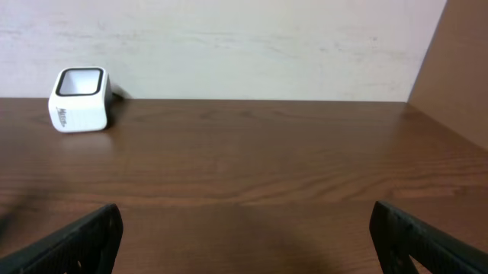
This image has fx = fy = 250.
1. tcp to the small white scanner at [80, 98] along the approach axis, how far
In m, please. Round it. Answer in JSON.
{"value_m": 0.34}
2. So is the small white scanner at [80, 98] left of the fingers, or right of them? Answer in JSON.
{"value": "left"}
